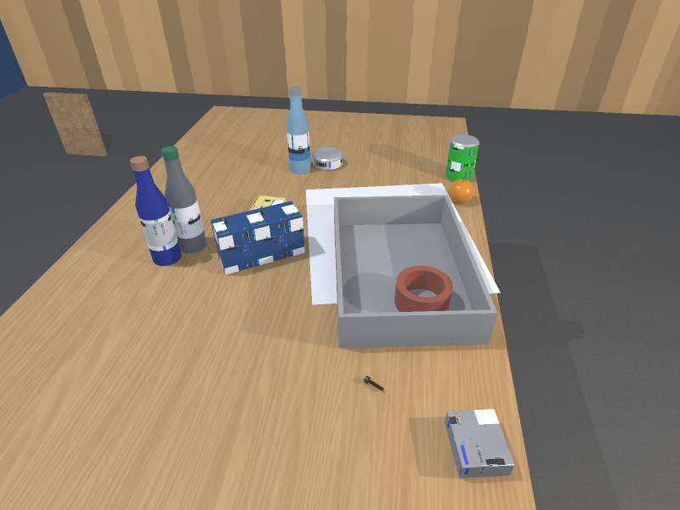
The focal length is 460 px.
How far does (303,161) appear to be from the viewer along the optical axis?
4.192ft

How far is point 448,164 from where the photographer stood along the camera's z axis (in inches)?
49.14

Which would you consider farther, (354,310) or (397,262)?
(397,262)

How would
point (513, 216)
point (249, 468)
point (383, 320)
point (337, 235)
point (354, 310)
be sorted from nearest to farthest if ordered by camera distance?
point (249, 468) → point (383, 320) → point (354, 310) → point (337, 235) → point (513, 216)

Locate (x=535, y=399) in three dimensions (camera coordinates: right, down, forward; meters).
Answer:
(0.681, 0.500, 1.604)

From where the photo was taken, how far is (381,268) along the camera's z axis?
96.2 cm

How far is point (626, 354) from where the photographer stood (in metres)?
1.756

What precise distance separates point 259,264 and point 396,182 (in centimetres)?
48.3

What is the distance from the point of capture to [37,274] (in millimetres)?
2156

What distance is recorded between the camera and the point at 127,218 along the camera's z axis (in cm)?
112.6

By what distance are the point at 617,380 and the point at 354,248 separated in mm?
1254

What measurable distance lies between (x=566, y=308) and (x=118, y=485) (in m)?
1.836

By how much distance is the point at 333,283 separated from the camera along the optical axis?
929mm

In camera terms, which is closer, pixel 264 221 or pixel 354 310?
pixel 354 310

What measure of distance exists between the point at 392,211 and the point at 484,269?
247 millimetres

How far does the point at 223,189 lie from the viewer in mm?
1231

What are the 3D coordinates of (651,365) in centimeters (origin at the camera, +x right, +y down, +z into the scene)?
(115.6, 41.2, 171.4)
